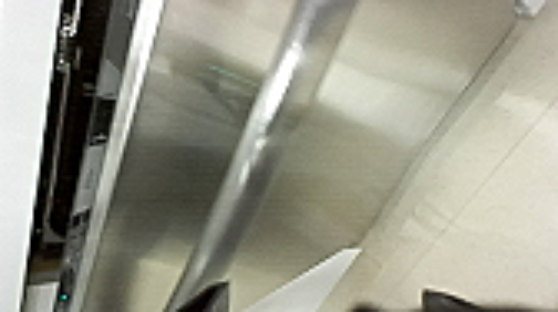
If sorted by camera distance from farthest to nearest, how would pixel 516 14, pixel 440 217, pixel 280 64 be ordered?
1. pixel 440 217
2. pixel 516 14
3. pixel 280 64

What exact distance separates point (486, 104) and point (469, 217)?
0.292 m

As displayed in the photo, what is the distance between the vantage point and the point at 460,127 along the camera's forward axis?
788 millimetres

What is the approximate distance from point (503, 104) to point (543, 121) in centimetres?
8.7

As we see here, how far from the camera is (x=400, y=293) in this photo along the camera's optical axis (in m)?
0.878

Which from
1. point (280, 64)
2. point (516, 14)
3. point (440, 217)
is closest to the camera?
point (280, 64)

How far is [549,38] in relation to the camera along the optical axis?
2.215 feet

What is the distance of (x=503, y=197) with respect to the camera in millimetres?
735

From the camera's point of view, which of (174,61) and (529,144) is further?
(529,144)

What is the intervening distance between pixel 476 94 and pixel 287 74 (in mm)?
744

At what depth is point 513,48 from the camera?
713 mm

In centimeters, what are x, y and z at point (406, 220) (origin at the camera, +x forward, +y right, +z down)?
(85.8, 36.7, 18.6)

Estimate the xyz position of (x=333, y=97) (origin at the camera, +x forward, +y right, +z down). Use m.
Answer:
(0.367, 0.068, -0.071)

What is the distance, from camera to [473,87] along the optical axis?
0.755m

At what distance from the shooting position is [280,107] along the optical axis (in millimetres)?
226

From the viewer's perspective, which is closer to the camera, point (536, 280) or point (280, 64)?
point (280, 64)

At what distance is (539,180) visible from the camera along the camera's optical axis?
69.5 centimetres

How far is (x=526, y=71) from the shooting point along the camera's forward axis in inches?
27.72

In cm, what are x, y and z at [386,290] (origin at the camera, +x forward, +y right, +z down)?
(90.2, 32.6, 40.6)

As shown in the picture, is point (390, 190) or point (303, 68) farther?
point (390, 190)

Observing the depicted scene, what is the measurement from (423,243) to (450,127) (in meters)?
0.329

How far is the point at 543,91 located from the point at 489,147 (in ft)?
0.534

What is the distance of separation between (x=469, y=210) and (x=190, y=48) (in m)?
0.818
